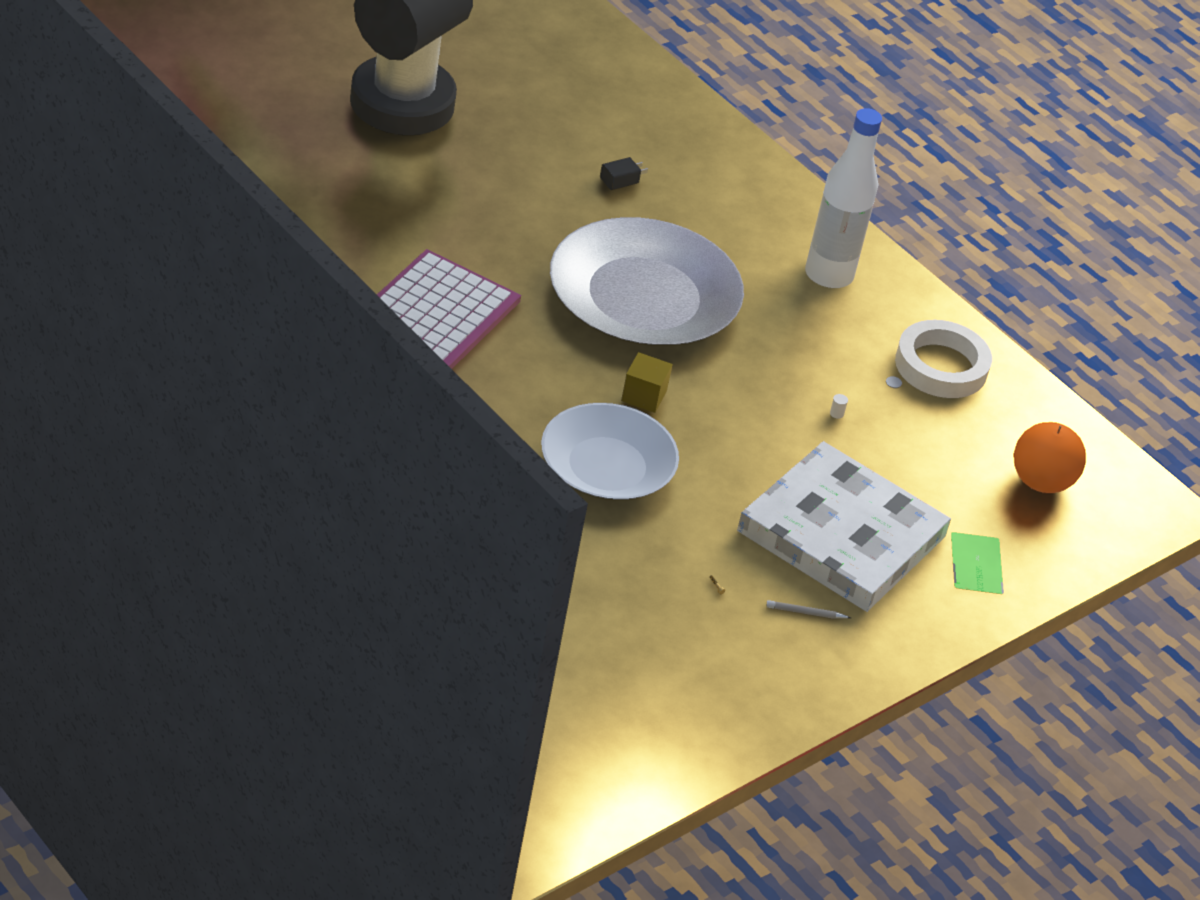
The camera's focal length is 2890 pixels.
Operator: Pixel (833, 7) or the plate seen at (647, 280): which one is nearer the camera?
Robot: plate seen at (647, 280)
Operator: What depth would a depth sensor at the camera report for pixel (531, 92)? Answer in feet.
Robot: 11.9
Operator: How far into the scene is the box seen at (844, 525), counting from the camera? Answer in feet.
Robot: 10.1
